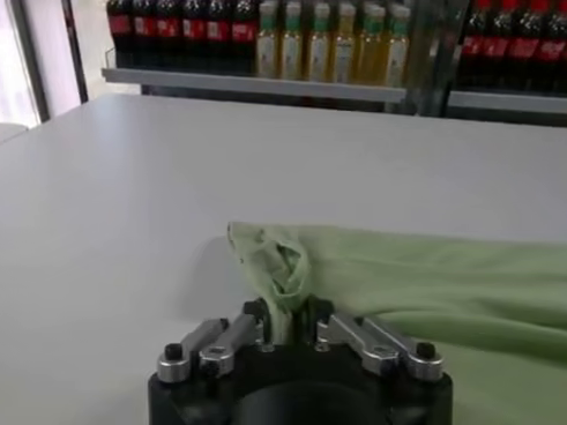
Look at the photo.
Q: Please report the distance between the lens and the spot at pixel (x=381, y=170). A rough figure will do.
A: about 43 centimetres
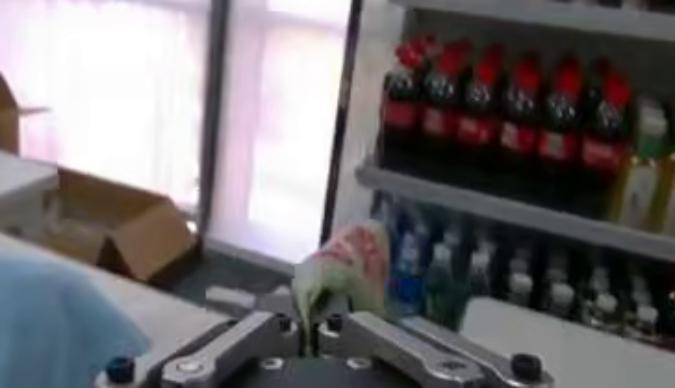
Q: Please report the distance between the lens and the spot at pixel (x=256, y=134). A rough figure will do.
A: about 203 centimetres
